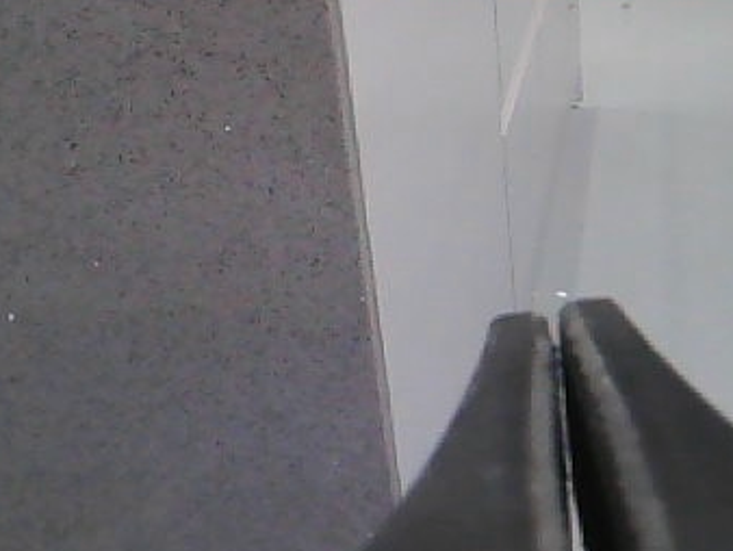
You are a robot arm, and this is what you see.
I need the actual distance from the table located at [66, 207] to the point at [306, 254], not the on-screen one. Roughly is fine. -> approx 7 in
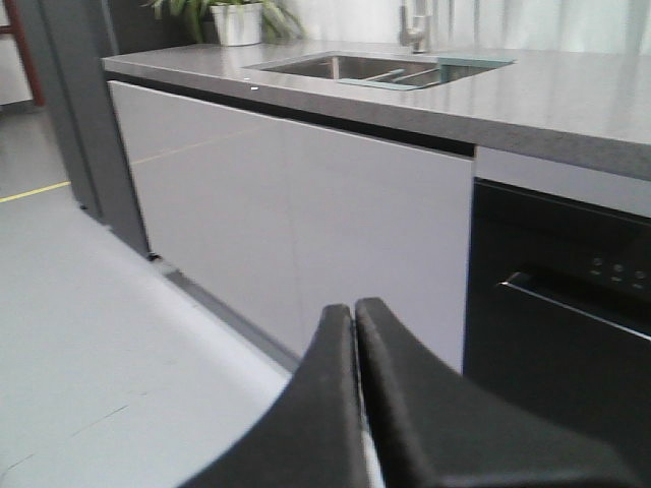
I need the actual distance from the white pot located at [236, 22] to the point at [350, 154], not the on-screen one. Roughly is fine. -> approx 38 in
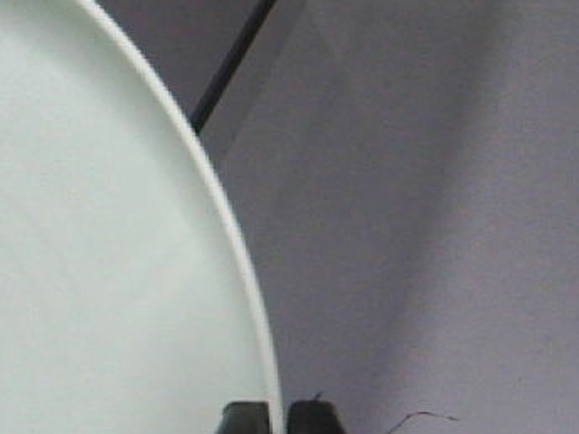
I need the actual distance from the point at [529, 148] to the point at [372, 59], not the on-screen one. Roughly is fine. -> approx 12 in
